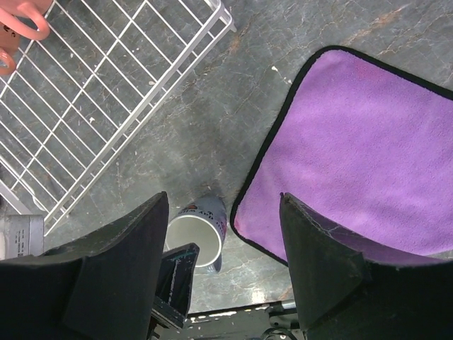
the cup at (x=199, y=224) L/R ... left
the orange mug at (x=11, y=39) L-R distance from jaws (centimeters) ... left: 26
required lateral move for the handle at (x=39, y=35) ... left
